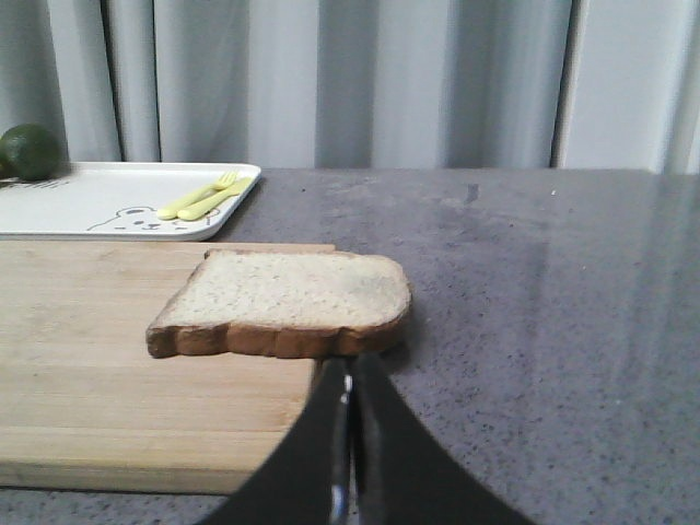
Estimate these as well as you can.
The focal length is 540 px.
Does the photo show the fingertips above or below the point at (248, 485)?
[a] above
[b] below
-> [a]
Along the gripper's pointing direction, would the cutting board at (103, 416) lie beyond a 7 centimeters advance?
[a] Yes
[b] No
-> [a]
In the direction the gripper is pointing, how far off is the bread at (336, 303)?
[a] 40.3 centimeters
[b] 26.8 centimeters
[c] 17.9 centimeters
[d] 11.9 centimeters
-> [c]
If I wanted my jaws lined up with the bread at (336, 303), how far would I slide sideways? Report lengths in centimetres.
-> 1.0 centimeters left.
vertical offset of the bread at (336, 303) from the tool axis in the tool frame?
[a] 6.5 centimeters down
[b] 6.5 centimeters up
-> [a]
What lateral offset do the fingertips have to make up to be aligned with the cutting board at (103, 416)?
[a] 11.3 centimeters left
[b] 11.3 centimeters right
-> [a]
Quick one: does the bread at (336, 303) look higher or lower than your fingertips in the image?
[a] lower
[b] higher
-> [b]
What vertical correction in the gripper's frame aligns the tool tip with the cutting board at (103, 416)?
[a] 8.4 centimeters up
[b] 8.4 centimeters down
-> [b]
